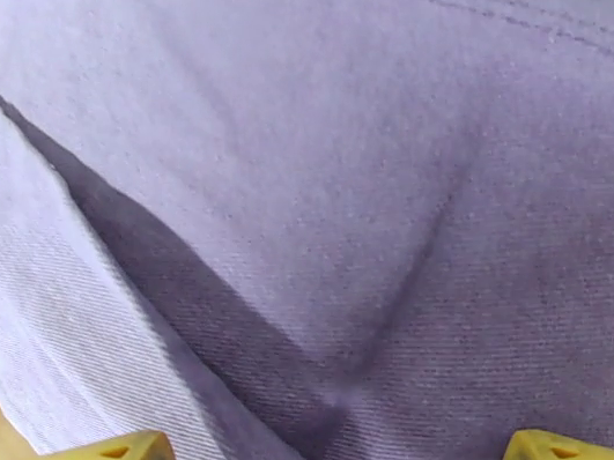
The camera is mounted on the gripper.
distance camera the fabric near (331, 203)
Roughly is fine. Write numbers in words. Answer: Four inches
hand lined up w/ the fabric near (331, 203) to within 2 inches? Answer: Yep
